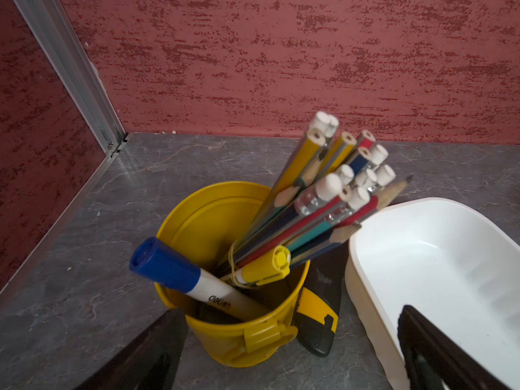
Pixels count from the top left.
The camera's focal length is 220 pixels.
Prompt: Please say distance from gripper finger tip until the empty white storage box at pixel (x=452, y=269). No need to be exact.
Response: approx. 25 cm

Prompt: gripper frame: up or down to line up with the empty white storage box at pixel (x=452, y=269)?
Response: down

